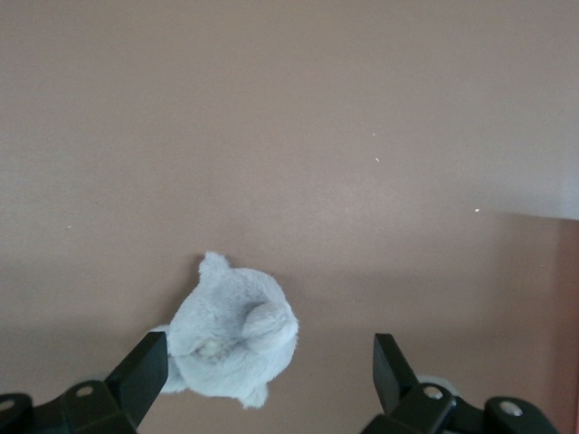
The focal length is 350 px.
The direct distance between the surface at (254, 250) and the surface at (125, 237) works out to 10 cm.
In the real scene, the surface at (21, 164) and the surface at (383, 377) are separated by 27 cm, point to point.
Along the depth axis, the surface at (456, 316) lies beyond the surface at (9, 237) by 12 cm.
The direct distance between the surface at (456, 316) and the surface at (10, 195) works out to 40 cm.
